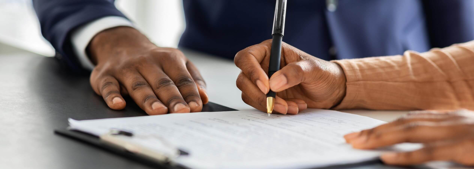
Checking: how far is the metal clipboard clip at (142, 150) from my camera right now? Relative to the camera, the metal clipboard clip at (142, 150) sits at a depth of 0.560 m.
